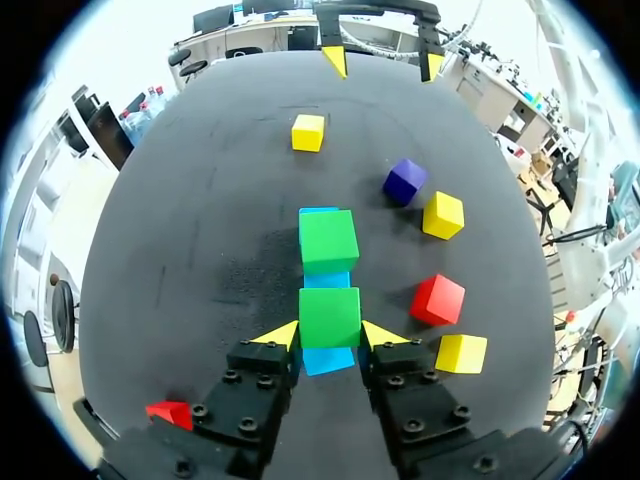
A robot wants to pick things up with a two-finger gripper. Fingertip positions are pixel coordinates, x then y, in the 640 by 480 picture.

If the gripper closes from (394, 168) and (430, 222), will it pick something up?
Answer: No

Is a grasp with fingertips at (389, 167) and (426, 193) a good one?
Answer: Yes

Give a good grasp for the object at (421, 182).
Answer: [[378, 178], [416, 209]]

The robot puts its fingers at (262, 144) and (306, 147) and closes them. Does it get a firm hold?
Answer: No

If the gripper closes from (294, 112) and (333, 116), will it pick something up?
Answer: No

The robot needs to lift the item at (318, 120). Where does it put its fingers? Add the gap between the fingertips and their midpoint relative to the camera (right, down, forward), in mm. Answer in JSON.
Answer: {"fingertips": [[287, 136], [332, 141]], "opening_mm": 53, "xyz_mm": [-23, -120, 218]}

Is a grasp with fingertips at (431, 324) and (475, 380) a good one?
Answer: No

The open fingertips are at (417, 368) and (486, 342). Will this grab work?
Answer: Yes

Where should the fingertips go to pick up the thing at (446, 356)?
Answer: [[450, 322], [459, 380]]

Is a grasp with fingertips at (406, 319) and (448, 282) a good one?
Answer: Yes

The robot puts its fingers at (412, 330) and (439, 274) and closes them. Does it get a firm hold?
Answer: Yes

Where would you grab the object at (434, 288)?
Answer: [[415, 346], [450, 270]]

